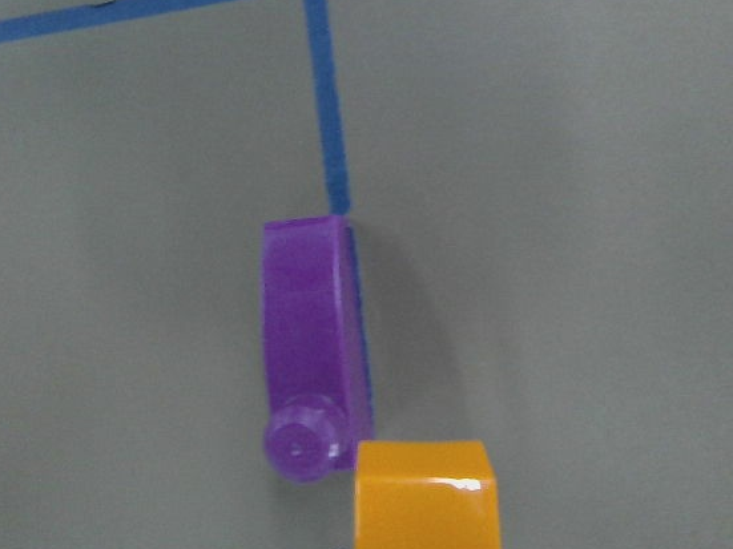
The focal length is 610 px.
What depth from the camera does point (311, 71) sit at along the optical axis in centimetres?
26.1

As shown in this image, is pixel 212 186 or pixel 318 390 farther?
pixel 212 186

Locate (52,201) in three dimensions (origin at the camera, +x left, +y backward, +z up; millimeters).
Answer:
(144, -283, 34)

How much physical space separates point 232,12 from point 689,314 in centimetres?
22.9

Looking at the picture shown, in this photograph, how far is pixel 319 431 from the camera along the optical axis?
0.21 m

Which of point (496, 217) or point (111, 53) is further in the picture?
point (111, 53)

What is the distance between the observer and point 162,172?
27.4cm

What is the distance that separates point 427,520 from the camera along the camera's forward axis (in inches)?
5.26

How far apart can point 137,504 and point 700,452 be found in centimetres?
24.2

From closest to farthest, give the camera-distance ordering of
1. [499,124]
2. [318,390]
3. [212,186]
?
[318,390] < [499,124] < [212,186]

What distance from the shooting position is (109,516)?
0.939 ft

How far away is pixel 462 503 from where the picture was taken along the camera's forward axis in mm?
134

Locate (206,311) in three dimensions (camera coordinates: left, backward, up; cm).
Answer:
(7.1, -27.4, -1.6)

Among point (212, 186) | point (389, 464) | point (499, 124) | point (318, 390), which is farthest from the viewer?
point (212, 186)

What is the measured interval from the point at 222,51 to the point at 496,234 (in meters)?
0.14

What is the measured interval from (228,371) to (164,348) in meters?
0.03

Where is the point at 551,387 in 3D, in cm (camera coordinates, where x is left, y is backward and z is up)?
(-7.6, -25.3, -4.6)

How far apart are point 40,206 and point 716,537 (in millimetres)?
322

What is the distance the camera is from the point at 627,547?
0.25m

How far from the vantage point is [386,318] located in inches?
10.32

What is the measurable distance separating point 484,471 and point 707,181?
16.7 cm

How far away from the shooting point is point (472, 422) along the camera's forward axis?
25.9cm
